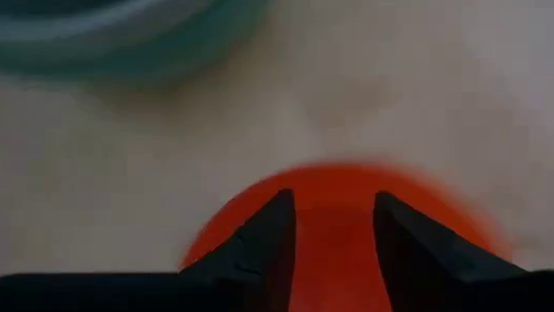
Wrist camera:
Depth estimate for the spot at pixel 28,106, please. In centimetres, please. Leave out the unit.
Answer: 17.6
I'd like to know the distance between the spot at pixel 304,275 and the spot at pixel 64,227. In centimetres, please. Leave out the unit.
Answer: 11.5
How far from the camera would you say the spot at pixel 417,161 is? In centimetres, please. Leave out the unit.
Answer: 15.3
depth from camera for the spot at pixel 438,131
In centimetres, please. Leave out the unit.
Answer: 15.4
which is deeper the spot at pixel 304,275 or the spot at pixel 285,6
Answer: spot at pixel 285,6
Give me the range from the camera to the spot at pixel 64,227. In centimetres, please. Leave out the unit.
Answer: 16.6
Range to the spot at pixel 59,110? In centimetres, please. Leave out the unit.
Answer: 17.4
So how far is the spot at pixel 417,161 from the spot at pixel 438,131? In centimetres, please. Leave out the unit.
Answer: 1.8
